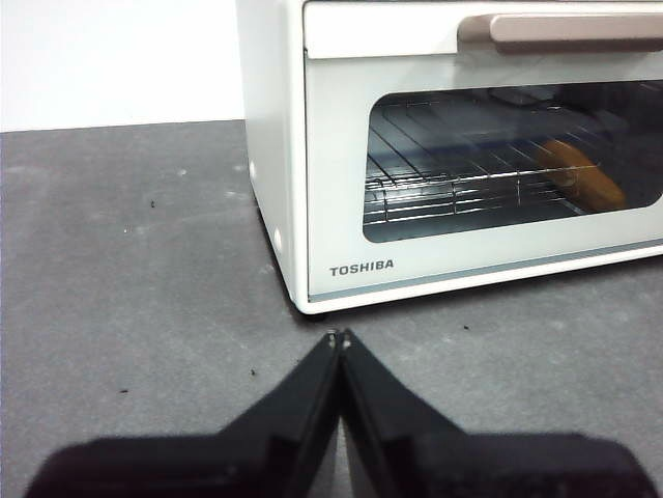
Operator: Looking at this photo, what's the depth of pixel <253, 70>? [cm]
Robot: About 32.5 centimeters from the camera.
Operator: I need to know: is pixel <337, 317> over 20 centimeters from the camera? Write 1 for yes and 0 for no.
Robot: 1
Operator: Which sits in front relative to the camera, pixel <635, 261> or pixel <134, 89>?
Robot: Pixel <635, 261> is in front.
Operator: Out of pixel <112, 217> and pixel <413, 309>, which one is the farther away?
Robot: I think pixel <112, 217>.
